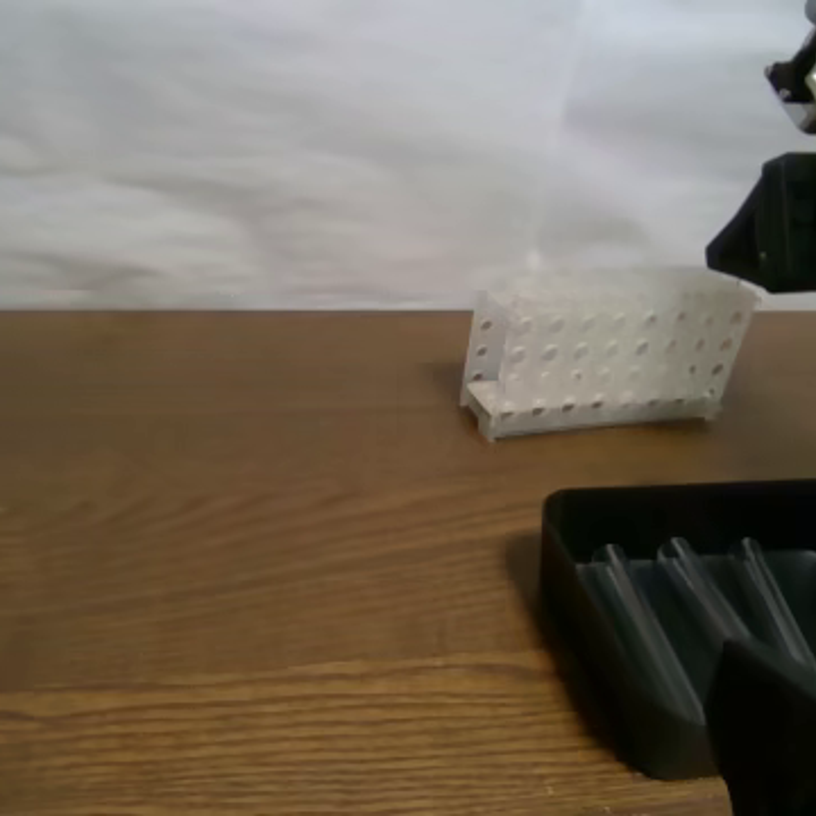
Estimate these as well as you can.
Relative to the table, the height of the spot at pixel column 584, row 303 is 8.8cm.
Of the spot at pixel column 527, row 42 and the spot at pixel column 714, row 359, the spot at pixel column 527, row 42 is higher.
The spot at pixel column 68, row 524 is 0.0cm above the table.
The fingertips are 17.4cm off the table.
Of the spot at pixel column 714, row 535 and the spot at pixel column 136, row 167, the spot at pixel column 136, row 167 is higher.
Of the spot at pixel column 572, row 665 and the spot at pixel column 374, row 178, the spot at pixel column 572, row 665 is lower.
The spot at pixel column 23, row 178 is 10.5cm above the table.
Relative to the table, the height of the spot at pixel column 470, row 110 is 16.9cm.
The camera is 25.4cm above the table.
